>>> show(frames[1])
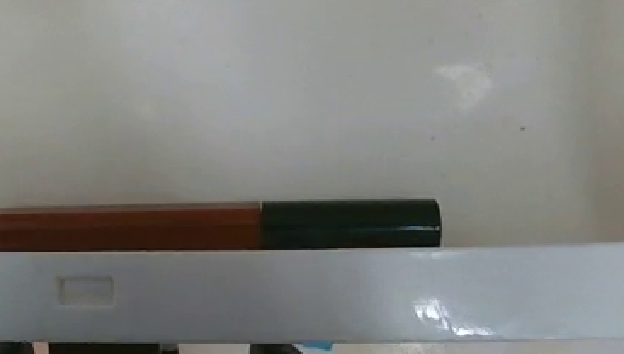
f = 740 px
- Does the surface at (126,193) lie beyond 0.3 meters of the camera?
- No
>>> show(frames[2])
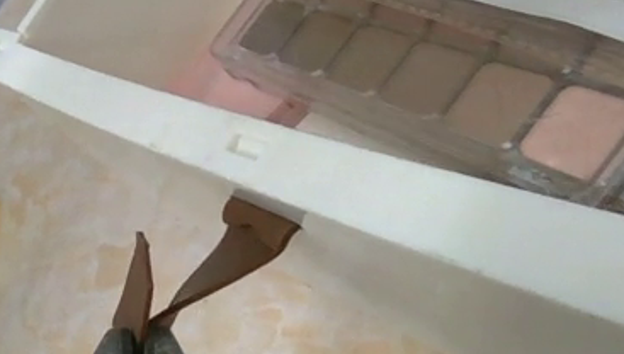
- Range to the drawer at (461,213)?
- 0.113 meters
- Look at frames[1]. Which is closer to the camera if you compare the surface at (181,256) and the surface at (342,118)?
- The surface at (181,256)
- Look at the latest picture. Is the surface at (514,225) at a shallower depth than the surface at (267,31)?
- Yes
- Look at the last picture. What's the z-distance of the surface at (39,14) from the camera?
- 0.222 meters
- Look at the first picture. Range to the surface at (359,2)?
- 0.187 meters
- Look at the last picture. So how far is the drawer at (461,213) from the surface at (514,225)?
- 0.008 meters
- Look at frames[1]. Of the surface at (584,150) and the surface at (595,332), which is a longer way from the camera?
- The surface at (584,150)
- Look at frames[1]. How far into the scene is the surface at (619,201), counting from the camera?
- 0.187 meters
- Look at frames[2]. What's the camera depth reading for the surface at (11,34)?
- 0.222 meters
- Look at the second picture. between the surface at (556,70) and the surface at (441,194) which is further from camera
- The surface at (556,70)
